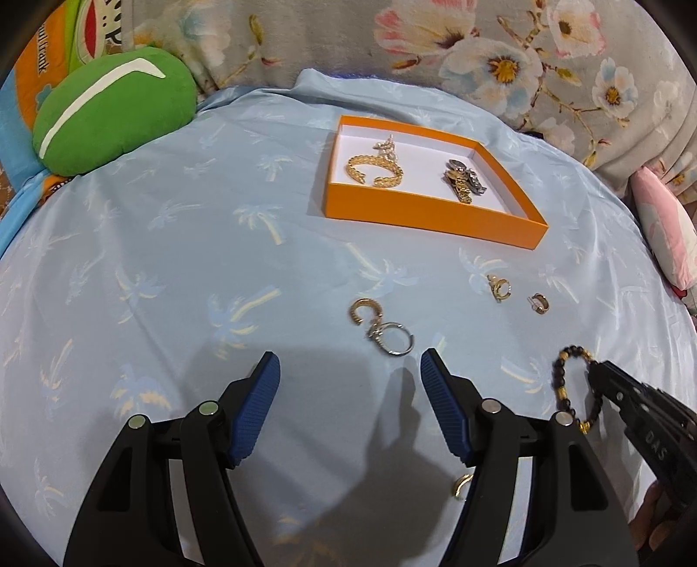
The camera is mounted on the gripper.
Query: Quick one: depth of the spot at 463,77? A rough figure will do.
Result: The camera is separated from the spot at 463,77 by 37 cm.
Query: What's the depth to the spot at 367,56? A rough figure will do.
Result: Relative to the camera, the spot at 367,56 sits at a depth of 37 cm.
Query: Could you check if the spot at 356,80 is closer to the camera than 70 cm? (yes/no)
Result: yes
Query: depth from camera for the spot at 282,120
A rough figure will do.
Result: From the viewpoint of this photo, the spot at 282,120 is 35 cm away.
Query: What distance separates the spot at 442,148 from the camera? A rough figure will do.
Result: Along the camera's viewing axis, the spot at 442,148 is 34 cm out.
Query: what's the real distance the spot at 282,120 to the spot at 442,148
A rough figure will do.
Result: A straight line from the spot at 282,120 to the spot at 442,148 would be 24 cm long.
